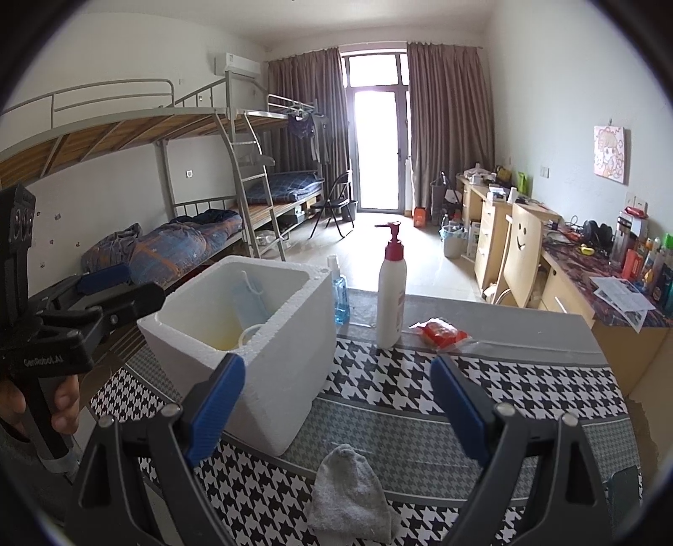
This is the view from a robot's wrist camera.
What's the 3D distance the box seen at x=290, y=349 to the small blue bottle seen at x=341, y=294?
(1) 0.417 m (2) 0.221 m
2
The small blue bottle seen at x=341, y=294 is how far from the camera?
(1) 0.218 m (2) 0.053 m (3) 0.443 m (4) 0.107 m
3
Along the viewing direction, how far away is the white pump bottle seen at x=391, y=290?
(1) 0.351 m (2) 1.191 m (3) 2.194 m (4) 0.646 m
1
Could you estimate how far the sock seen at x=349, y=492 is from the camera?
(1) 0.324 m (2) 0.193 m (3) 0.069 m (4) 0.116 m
2
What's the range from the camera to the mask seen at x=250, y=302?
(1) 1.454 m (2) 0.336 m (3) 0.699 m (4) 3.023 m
2
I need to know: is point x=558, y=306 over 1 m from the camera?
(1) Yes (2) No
2
